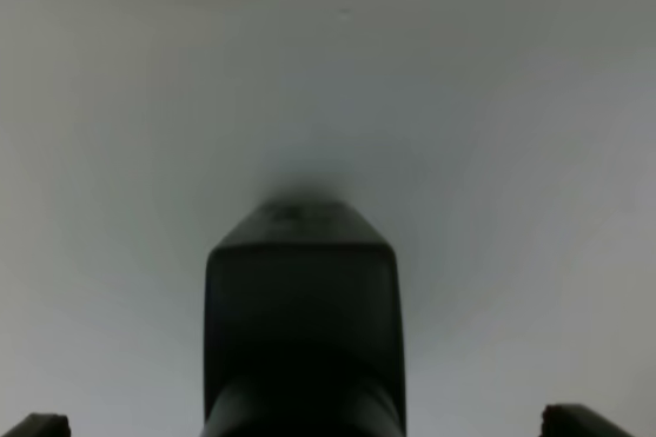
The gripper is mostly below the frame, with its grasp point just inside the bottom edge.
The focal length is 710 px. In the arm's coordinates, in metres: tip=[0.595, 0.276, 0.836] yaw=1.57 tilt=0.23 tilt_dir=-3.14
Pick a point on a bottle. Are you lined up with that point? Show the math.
Bottle: pixel (304, 325)
Going straight down, the gripper lands at: (305, 433)
Gap right in the image: about 0.001 m
Gap up in the image: about 0.016 m
Image right, in the arm's axes = (cos(yaw), sin(yaw)) = (cos(1.57), sin(1.57)) = (0.001, 1.000)
Image up, in the arm's axes = (-sin(yaw), cos(yaw)) = (-1.000, 0.001)
Move = gap right * image right + gap up * image up = 0.001 * (0.001, 1.000) + 0.016 * (-1.000, 0.001) = (-0.016, 0.001) m
Target = tip + move = (0.595, 0.276) + (-0.016, 0.001) = (0.579, 0.277) m
Length of the move = sqrt((-0.016)^2 + 0.001^2) = 0.016 m
Lined up (within 0.02 m)? 0.016 < 0.02, so yes
